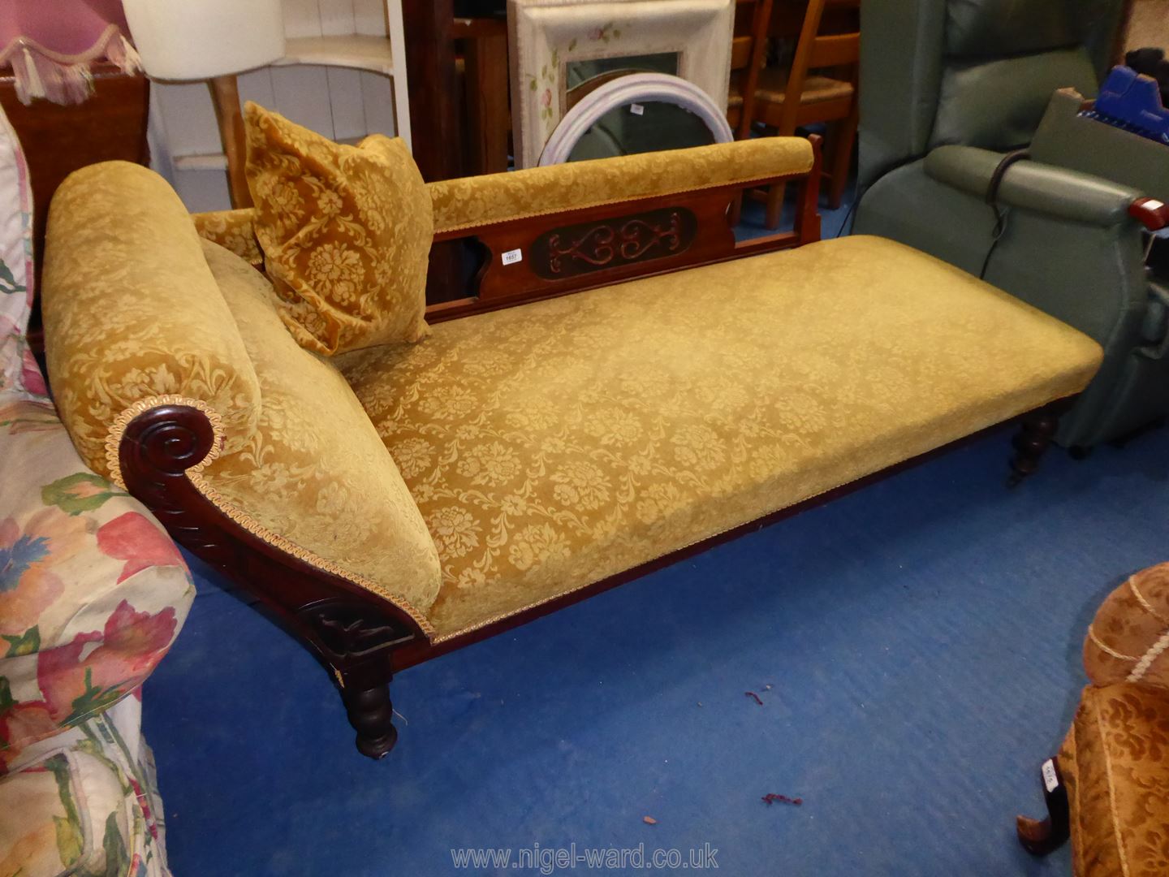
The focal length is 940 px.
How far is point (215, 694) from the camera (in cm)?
154.6
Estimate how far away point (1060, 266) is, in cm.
189.4
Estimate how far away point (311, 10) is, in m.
2.248
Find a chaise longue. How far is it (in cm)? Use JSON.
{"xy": [510, 384], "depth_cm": 154.4}
